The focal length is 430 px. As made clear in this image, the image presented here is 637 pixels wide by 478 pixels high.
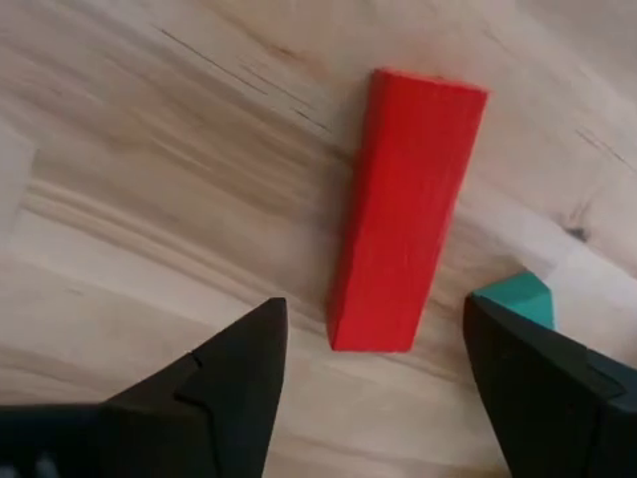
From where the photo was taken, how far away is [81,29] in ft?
0.36

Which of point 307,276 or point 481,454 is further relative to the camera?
point 481,454

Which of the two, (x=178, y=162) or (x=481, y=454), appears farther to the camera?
(x=481, y=454)

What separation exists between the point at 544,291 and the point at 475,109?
0.08 meters

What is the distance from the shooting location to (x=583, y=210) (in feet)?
0.50

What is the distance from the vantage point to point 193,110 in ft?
0.40

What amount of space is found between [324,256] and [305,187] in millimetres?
26

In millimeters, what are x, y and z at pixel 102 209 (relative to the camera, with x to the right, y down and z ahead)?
(-65, -9, 133)

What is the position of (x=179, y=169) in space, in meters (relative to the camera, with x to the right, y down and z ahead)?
(-0.041, -0.021, 0.130)

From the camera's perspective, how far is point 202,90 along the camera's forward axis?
0.12 m

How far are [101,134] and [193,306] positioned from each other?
6.2cm

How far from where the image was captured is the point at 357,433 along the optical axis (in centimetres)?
19.0

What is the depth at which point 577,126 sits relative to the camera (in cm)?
13.7

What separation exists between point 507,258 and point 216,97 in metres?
0.12

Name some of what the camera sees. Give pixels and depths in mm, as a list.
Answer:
- red bar block (409,246): 130 mm

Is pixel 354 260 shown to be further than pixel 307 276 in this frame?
No

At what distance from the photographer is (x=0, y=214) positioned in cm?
13.0

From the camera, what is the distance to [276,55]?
0.389 ft
